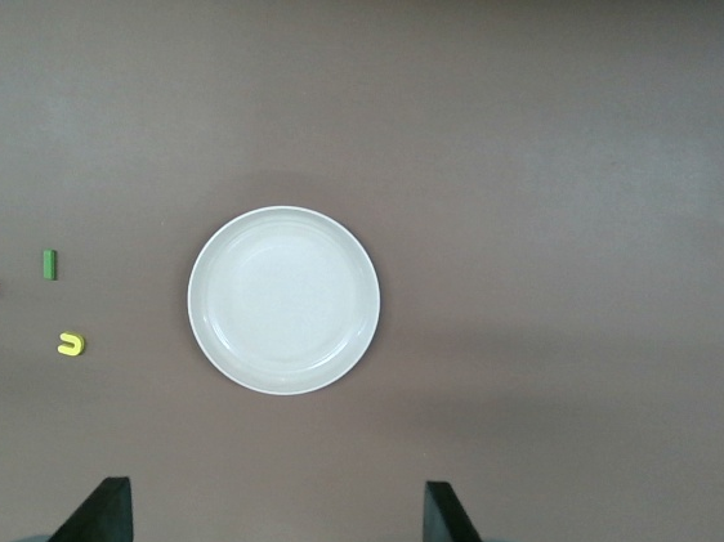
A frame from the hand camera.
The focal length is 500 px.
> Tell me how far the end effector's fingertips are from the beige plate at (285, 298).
About 14.9in
